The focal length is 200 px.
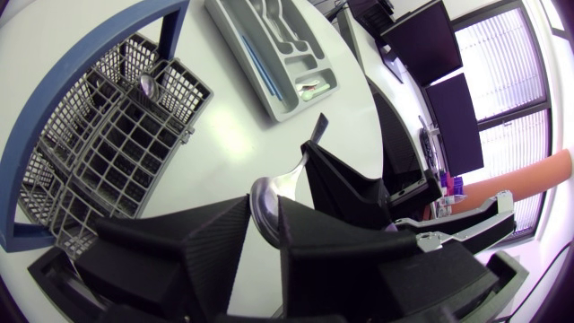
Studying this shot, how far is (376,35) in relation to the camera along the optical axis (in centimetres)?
108.8

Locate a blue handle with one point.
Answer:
(54,99)

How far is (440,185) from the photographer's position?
149.8cm

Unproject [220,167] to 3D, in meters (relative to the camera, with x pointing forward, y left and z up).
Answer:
(0.315, 0.093, -0.033)

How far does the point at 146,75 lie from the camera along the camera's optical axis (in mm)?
143

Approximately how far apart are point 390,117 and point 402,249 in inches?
88.76

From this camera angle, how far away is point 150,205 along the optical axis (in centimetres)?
23.4

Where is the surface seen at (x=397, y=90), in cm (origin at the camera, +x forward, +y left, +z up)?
(109.3, -75.3, 35.6)

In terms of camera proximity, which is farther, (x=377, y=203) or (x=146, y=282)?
(x=377, y=203)

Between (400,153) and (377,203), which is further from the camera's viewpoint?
(400,153)

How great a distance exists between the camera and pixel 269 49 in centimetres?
40.2

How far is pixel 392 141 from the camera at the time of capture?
203.8cm

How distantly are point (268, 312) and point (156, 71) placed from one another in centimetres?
41.8

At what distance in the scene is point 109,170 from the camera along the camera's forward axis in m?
0.132

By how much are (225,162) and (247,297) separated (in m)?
0.239

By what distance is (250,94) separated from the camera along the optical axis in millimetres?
387

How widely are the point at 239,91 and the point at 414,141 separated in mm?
1175

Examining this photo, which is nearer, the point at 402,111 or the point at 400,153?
the point at 402,111
